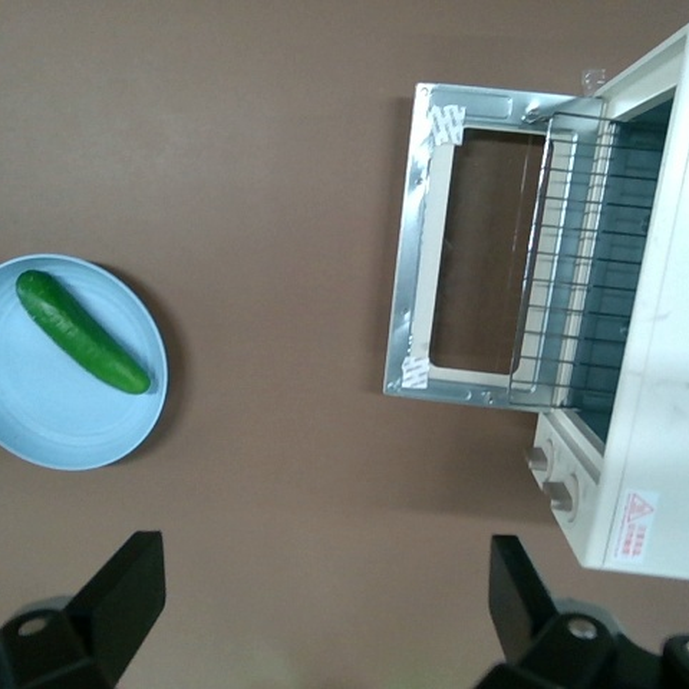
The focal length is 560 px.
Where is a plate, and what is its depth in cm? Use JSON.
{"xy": [29, 395], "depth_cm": 57.9}
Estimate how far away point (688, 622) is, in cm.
62.1
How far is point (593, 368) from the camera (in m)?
0.51
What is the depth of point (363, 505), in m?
0.61
